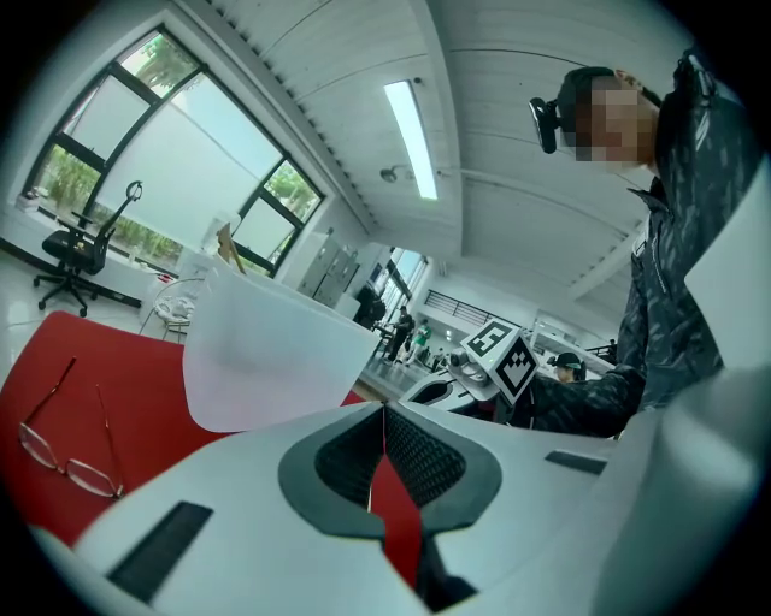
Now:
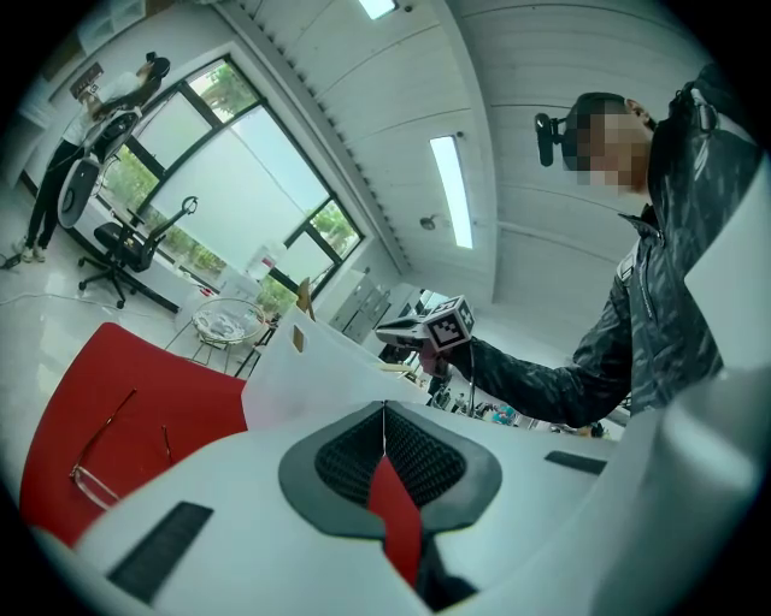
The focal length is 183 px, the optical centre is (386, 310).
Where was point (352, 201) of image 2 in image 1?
[308, 159]
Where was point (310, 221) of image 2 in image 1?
[264, 186]
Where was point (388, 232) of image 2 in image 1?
[350, 189]
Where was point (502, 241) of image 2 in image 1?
[468, 191]
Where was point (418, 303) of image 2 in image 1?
[389, 263]
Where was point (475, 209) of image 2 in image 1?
[437, 159]
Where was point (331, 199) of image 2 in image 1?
[285, 159]
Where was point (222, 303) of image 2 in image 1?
[181, 286]
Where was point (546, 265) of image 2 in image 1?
[513, 215]
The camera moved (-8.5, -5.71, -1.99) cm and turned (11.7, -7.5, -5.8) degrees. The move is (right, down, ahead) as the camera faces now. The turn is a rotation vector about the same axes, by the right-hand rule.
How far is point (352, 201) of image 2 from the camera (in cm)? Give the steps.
Match in image 1: (308, 159)
Lens distortion: too large to triangulate
Estimated depth ≈ 265.3 cm
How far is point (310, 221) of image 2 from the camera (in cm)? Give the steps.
Match in image 1: (264, 186)
Lens distortion: too large to triangulate
Estimated depth ≈ 258.6 cm
